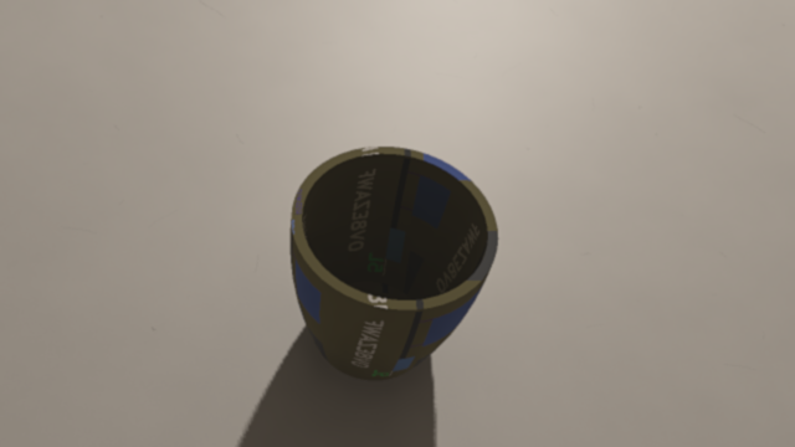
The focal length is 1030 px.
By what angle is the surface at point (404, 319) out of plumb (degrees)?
About 2 deg.
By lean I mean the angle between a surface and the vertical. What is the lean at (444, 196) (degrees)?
About 4 deg.
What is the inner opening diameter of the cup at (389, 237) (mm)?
About 63 mm.
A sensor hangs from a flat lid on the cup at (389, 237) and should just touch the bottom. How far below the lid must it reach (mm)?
About 62 mm.
